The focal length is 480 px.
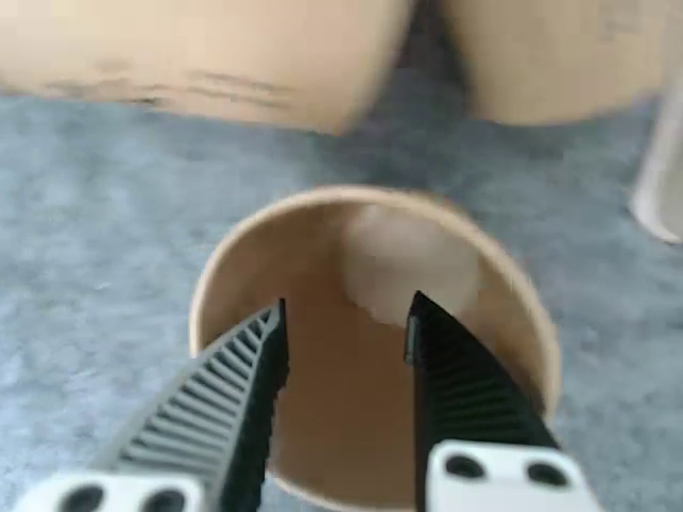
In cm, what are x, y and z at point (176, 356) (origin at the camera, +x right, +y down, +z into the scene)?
(-6.5, 3.9, 19.1)

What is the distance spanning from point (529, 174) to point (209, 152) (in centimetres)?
11.3

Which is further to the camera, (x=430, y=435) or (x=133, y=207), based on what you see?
(x=133, y=207)

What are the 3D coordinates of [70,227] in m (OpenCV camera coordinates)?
(-0.095, -0.011, 0.170)

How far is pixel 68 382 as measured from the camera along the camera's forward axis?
0.627 ft

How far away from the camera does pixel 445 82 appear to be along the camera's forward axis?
0.534 feet

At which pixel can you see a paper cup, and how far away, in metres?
(385, 250), 0.194 metres

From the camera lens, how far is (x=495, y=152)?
16.9 centimetres

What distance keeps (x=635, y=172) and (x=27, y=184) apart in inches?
8.40

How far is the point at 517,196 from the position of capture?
175 millimetres

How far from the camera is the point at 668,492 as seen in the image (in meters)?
0.228

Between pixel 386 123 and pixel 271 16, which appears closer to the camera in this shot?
pixel 271 16

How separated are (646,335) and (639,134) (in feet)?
0.269

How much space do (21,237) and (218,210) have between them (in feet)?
0.229

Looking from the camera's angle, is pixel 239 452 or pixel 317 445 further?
pixel 317 445

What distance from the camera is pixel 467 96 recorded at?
0.540 feet

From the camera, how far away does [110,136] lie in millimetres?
161

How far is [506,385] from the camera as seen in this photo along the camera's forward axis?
0.099 m
